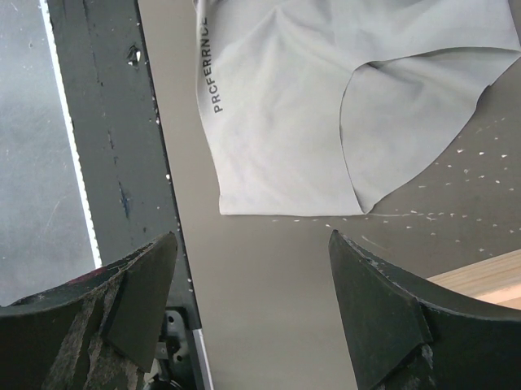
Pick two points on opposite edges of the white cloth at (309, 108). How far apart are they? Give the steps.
Actual size ≈ 20.6 cm
Edge pixels: (199, 108), (475, 108)
Apparent size = 475 − 199 = 276 px
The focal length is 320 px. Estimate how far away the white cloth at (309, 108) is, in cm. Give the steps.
Depth = focal length × actual size ÷ apparent size = 320 × 20.6 ÷ 276 = 23.9 cm
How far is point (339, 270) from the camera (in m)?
0.133
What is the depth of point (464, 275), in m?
0.196
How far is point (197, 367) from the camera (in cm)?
31.3
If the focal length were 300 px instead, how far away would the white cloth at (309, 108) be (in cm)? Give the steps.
Depth = focal length × actual size ÷ apparent size = 300 × 20.6 ÷ 276 = 22.4 cm
